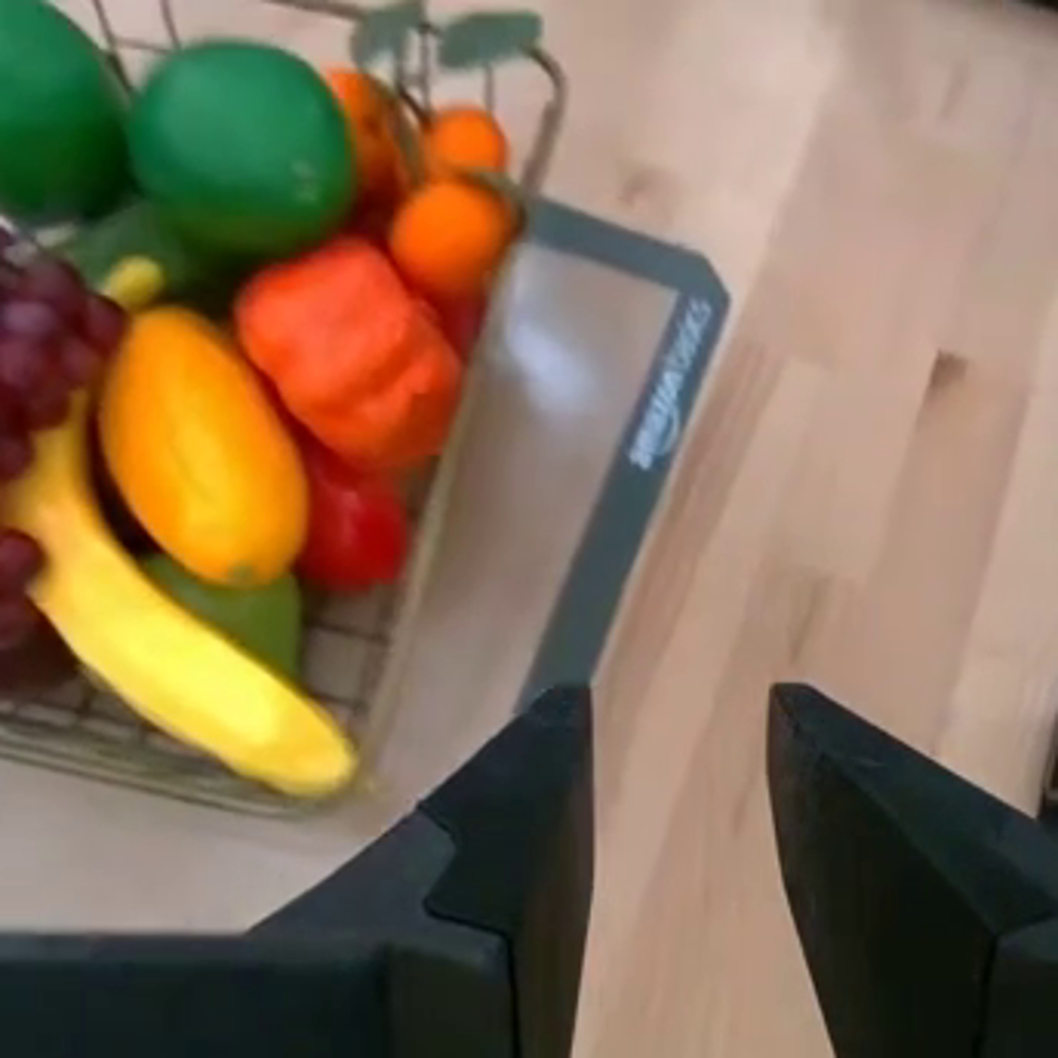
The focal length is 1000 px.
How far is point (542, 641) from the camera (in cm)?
41.0
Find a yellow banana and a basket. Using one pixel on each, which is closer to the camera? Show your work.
Yellow banana: at (179, 672), depth ~ 29.4 cm
Basket: at (69, 742), depth ~ 37.5 cm
Comparison: 29.4 < 37.5
Closer to the camera: yellow banana
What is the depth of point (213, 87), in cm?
29.5
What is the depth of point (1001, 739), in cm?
40.9
